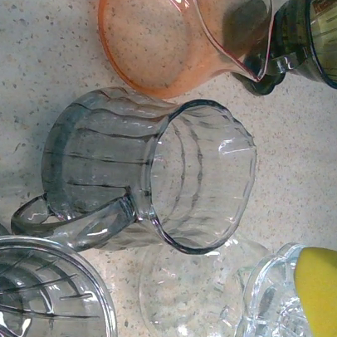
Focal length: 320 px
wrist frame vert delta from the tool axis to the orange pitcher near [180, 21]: 1.6 inches up
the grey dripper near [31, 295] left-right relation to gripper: left
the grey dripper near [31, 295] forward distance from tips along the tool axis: 1.5 inches
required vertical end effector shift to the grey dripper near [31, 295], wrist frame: 2.6 inches down
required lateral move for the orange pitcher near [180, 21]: right
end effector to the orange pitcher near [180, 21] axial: 9.1 inches
